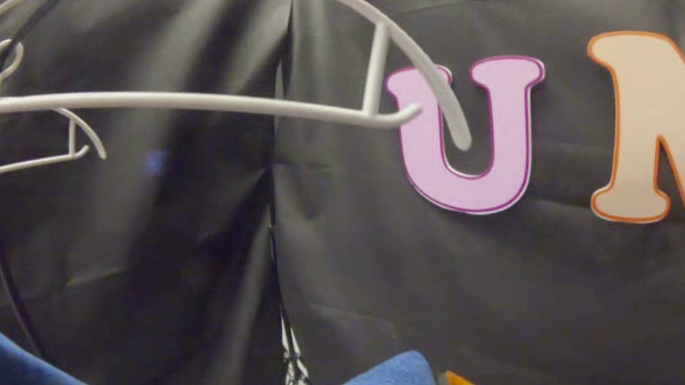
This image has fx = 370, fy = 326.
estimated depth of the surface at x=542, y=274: 0.456 meters
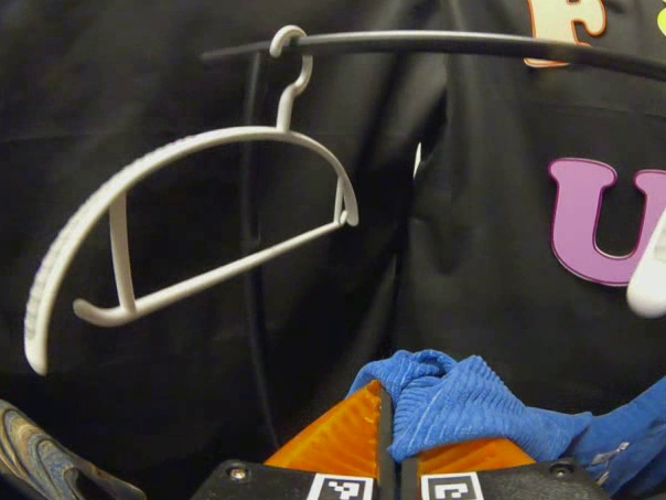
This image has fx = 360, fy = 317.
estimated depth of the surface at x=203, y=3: 0.376 meters
